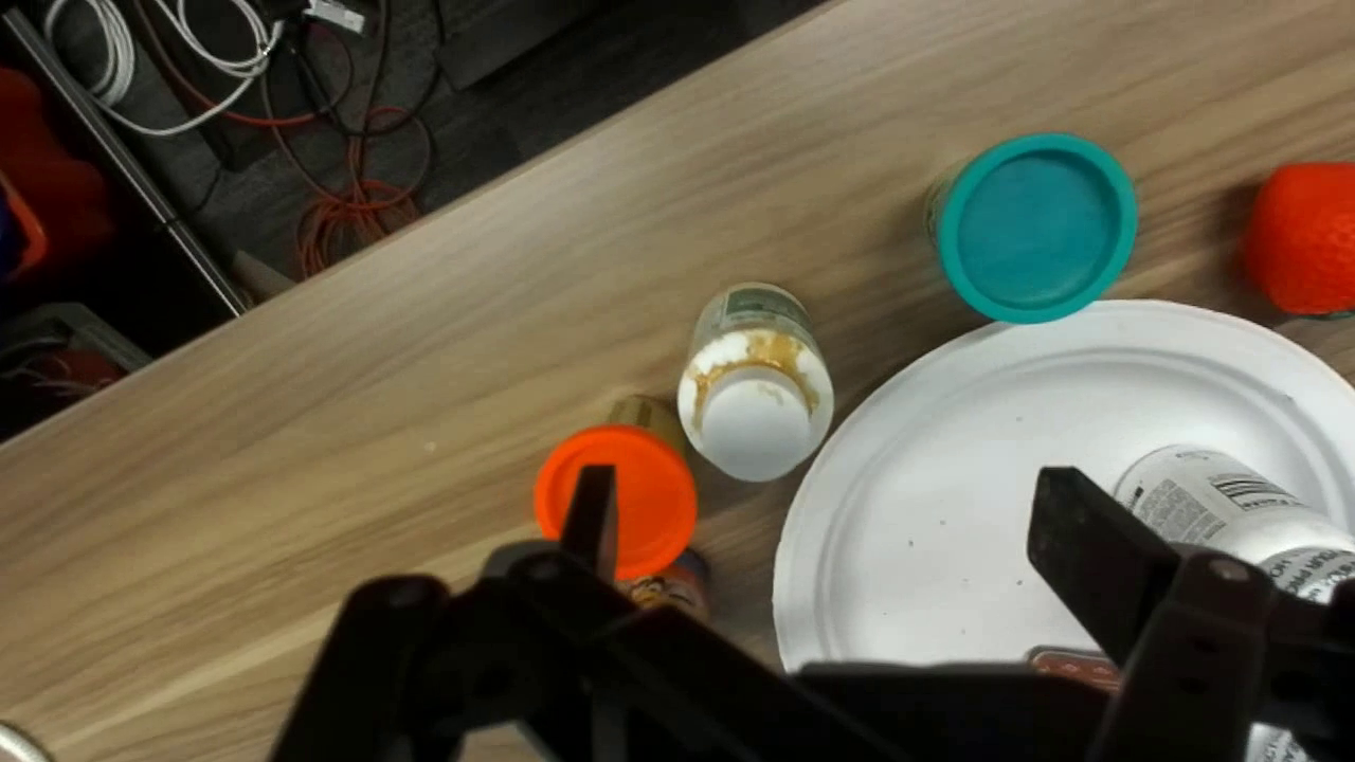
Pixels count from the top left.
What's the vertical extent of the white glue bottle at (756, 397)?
Roughly 96 mm
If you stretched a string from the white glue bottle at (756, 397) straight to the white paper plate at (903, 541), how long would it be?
Roughly 142 mm
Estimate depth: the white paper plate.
Roughly 297 mm
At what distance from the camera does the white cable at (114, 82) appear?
Roughly 1314 mm
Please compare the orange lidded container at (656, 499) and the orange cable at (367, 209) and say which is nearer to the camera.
The orange lidded container
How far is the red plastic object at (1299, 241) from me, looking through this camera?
Roughly 223 mm
